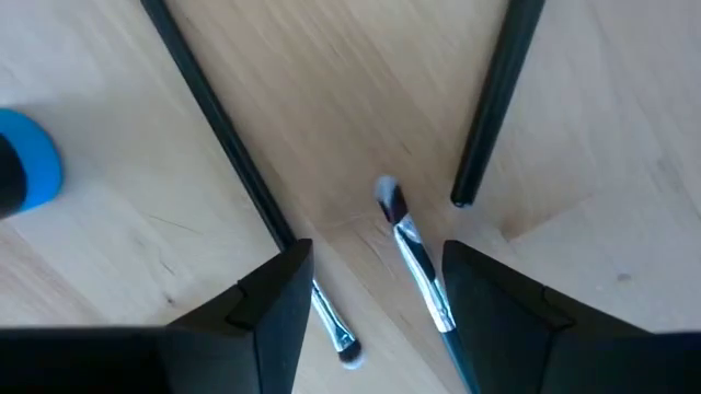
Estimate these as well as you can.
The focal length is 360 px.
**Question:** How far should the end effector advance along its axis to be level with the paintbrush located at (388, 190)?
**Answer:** 0.5cm

